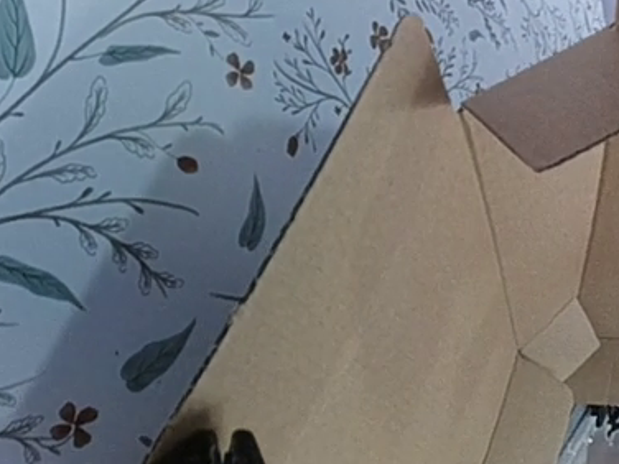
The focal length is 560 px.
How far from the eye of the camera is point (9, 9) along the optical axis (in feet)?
0.439

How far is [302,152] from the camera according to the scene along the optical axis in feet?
0.716

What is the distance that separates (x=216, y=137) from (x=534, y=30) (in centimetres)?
34.3

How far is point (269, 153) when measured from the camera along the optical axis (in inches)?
8.10

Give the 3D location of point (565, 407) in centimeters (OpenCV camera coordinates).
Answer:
(18.2, 12.5, 35.9)

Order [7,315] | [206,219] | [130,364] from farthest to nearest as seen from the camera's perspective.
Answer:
[206,219]
[130,364]
[7,315]

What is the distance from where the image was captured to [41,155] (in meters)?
0.144

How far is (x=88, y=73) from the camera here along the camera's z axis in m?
0.153

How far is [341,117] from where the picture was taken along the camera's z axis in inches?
9.26

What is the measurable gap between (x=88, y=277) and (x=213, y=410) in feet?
0.250

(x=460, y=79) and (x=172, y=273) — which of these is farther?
(x=460, y=79)

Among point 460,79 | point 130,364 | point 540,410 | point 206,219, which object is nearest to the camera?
point 130,364

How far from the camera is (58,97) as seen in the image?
5.78 inches

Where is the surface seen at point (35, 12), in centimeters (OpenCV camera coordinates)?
(-7.9, -6.3, 14.0)

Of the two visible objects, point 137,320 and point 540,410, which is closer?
point 137,320

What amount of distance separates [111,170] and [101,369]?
0.199ft

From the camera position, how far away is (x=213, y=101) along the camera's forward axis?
7.38 inches

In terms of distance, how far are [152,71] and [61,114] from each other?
0.116 feet

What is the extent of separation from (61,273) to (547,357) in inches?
12.35

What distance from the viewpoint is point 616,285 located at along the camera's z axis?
0.335 metres

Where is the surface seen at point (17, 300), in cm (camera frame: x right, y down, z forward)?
(-7.9, 2.1, 13.9)

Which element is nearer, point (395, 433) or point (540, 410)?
point (395, 433)

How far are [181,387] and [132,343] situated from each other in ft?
0.084
